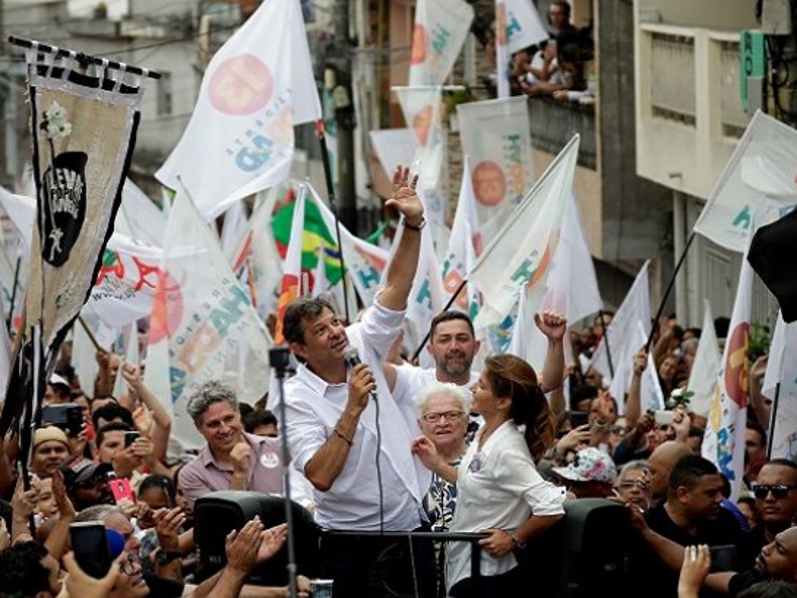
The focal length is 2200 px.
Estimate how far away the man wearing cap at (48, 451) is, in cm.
949.6
